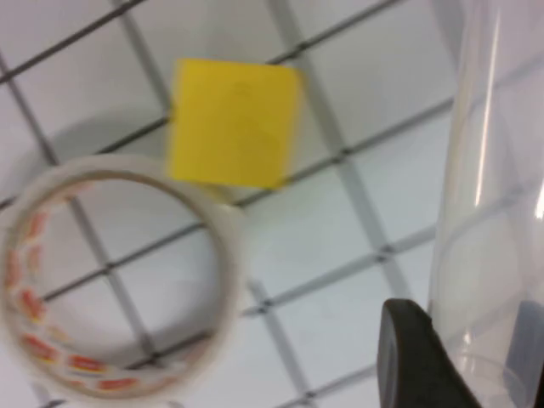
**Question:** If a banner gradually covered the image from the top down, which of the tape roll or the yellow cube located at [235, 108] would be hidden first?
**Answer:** the yellow cube

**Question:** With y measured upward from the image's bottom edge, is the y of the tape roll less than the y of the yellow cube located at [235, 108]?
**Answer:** yes

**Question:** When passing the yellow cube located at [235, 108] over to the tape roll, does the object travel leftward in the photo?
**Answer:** yes

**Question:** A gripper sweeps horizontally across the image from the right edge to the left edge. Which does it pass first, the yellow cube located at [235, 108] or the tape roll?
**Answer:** the yellow cube

